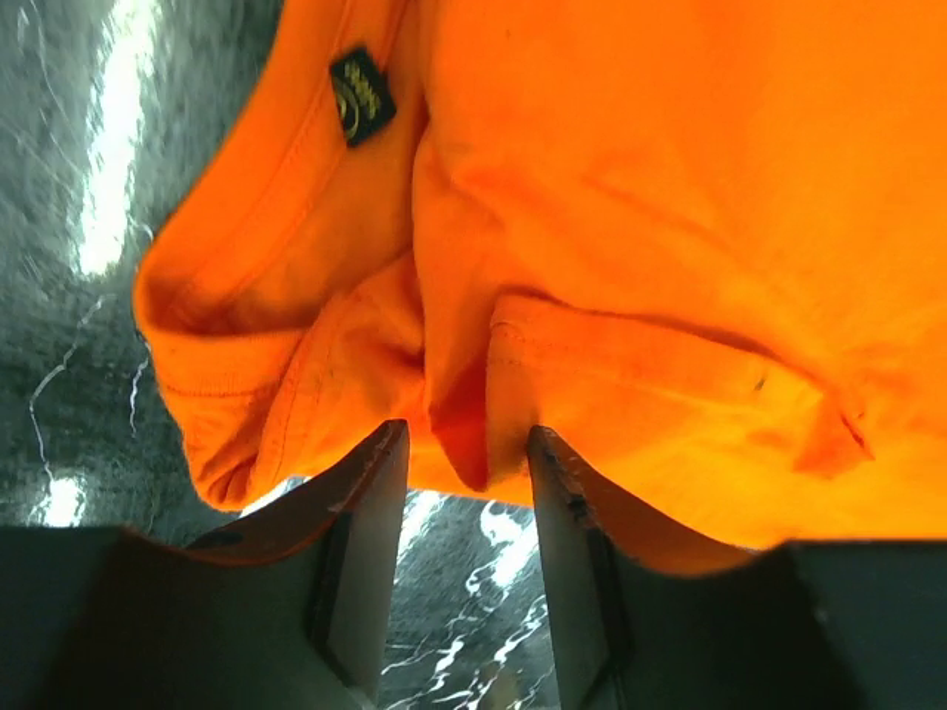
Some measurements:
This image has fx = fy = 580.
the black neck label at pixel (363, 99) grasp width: 0.4in
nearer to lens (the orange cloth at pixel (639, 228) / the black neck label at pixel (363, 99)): the black neck label
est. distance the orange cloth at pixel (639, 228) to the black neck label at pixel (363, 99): 2.9in
